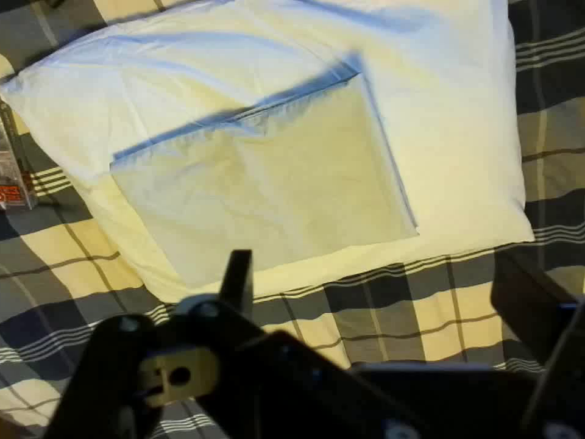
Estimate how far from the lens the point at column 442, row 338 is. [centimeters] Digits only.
87.4
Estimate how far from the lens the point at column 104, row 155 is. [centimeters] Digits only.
60.7
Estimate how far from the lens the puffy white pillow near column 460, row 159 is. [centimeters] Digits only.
59.2
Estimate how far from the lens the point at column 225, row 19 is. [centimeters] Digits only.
54.3
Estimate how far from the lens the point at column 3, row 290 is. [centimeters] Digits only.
80.6
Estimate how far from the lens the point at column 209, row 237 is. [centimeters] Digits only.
65.9
